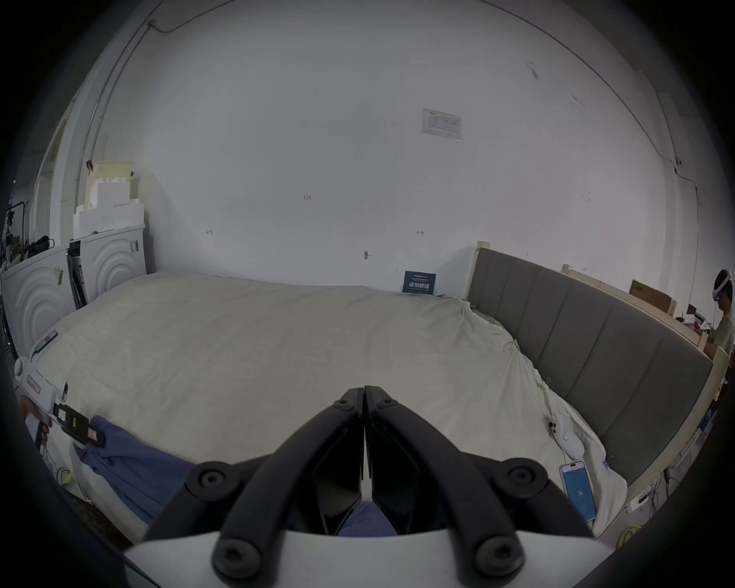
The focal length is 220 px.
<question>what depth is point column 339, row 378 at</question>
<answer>48.6 cm</answer>
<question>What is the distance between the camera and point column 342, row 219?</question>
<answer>108.6 cm</answer>
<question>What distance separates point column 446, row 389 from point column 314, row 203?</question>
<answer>103.0 cm</answer>
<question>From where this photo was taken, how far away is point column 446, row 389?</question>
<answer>46.6 cm</answer>
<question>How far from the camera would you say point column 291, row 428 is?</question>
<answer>33.7 cm</answer>
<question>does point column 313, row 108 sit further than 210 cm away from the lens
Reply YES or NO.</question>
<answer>NO</answer>
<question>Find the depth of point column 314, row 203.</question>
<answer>105.5 cm</answer>
